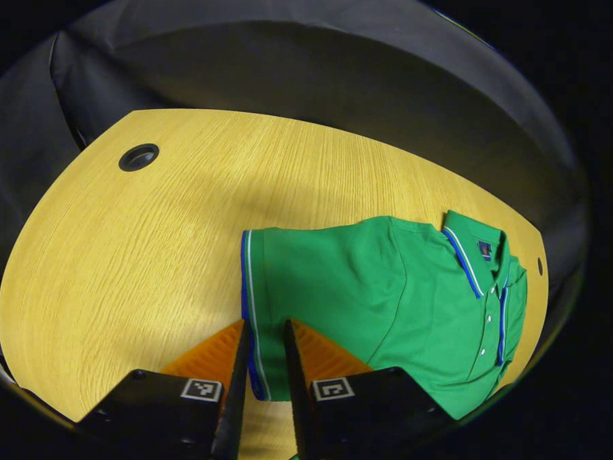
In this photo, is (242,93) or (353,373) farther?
(242,93)

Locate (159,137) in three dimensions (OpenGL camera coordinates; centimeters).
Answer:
(-17.3, 13.3, -19.9)

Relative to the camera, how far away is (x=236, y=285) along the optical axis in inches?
5.37

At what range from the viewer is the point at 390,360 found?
128 mm

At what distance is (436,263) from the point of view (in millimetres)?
182

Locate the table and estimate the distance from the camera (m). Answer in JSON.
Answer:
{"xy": [122, 259], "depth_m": 0.122}

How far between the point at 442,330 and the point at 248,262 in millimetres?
181

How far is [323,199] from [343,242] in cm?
4.8

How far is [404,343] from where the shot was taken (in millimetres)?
137

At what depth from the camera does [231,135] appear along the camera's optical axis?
21.6 centimetres

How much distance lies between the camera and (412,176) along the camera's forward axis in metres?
0.24

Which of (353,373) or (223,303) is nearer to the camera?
(353,373)

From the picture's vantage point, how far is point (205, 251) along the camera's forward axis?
0.14 m

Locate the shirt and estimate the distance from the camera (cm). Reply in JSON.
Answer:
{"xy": [381, 307], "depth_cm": 15.0}

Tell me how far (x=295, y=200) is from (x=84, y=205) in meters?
0.22

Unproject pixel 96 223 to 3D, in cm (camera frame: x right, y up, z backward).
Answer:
(-18.8, 0.9, -12.9)

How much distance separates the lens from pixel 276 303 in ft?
0.45

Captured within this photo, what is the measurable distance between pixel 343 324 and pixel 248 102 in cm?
31.0

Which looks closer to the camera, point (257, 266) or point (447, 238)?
point (257, 266)
